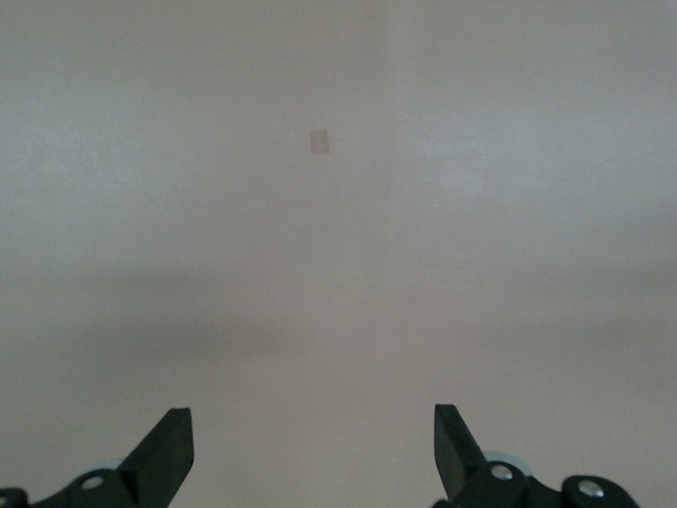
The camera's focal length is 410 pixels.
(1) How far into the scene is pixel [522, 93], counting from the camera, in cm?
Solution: 54.6
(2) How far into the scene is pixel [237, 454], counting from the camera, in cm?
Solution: 59.8
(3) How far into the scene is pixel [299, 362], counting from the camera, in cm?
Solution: 58.3
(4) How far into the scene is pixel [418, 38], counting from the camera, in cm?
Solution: 53.1
